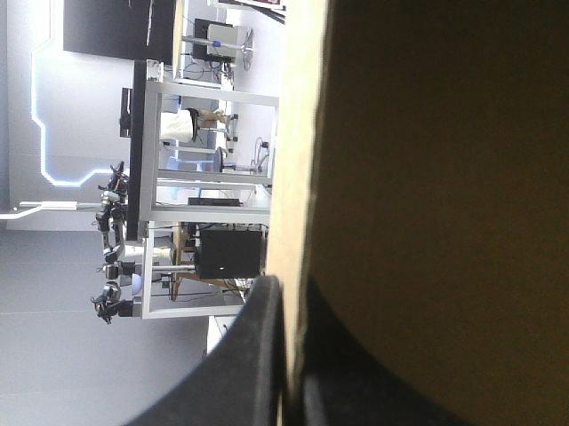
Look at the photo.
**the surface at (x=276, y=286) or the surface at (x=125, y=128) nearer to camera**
The surface at (x=276, y=286)

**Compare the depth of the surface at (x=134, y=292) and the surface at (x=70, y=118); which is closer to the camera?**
The surface at (x=134, y=292)

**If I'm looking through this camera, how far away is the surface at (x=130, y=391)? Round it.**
2.5 metres

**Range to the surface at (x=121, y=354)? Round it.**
2.8 metres

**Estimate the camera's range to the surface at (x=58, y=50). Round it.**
4.2 metres

